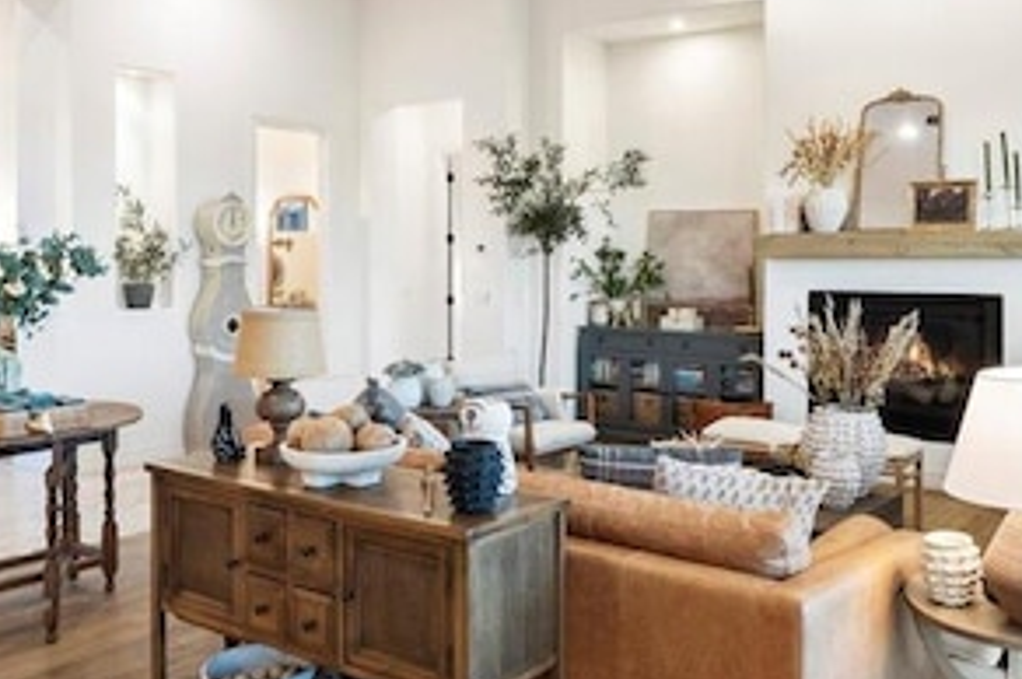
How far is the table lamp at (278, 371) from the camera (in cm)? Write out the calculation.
Edges: (275, 306), (280, 443)
True size ≈ 39.0 cm
Size in the image = √((280 − 275)² + (443 − 306)²) = 137 px
Focal length ≈ 1040 px
Distance = focal length × true size / size in the image = 1040 × 39.0 / 137 = 296.1 cm
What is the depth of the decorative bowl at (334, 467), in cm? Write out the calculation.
Edges: (279, 456), (406, 450)
True size ≈ 31.3 cm
Size in the image = √((406 − 279)² + (456 − 450)²) = 127 px
Distance = focal length × true size / size in the image = 1040 × 31.3 / 127 = 256.3 cm
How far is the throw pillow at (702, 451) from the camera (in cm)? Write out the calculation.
Edges: (653, 448), (743, 455)
True size ≈ 31.4 cm
Size in the image = √((743 − 653)² + (455 − 448)²) = 90 px
Distance = focal length × true size / size in the image = 1040 × 31.4 / 90 = 362.8 cm
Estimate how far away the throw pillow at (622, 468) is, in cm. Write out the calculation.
Edges: (577, 459), (655, 472)
True size ≈ 23.4 cm
Size in the image = √((655 − 577)² + (472 − 459)²) = 79 px
Distance = focal length × true size / size in the image = 1040 × 23.4 / 79 = 308.1 cm
